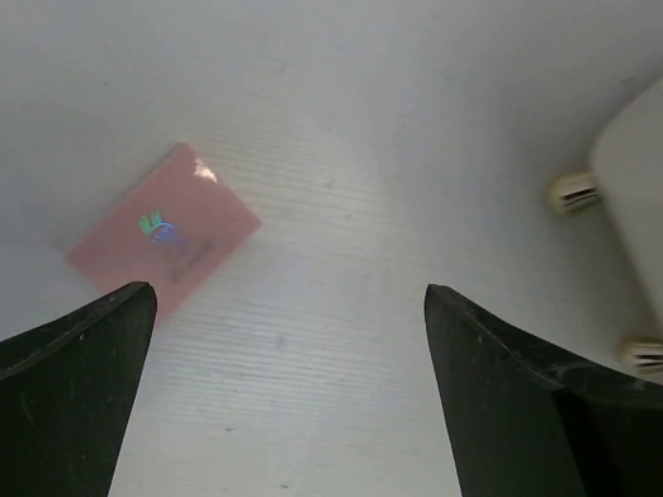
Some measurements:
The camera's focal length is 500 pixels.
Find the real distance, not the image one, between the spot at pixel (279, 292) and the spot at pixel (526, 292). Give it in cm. Just about 15.2 cm.
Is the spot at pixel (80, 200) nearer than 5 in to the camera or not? nope
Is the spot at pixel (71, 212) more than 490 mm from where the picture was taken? nope
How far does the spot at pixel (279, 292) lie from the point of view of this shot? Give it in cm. 24.9 cm, roughly.
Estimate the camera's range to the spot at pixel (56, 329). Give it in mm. The spot at pixel (56, 329) sits about 101 mm away.
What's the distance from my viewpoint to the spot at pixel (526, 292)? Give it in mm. Looks like 302 mm.
